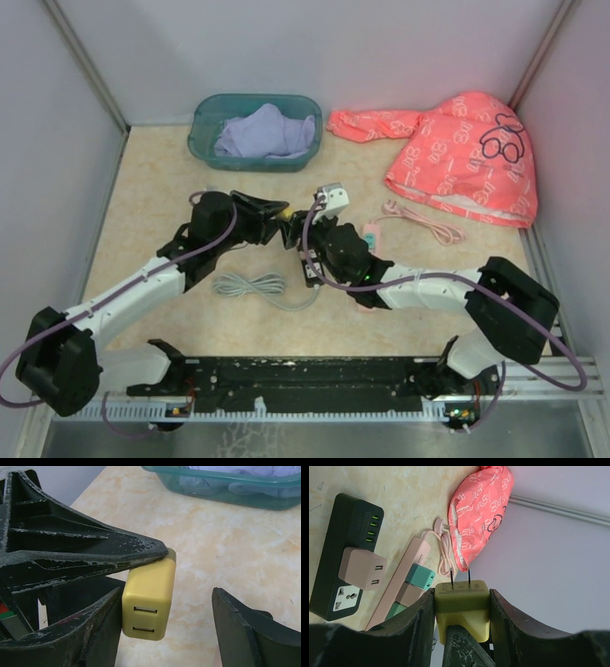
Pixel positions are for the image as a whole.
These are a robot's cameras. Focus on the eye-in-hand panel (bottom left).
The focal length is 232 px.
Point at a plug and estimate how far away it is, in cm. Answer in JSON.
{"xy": [150, 596], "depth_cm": 11.6}
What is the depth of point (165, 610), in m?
0.12
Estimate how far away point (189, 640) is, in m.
0.32
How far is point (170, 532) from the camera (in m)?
0.44
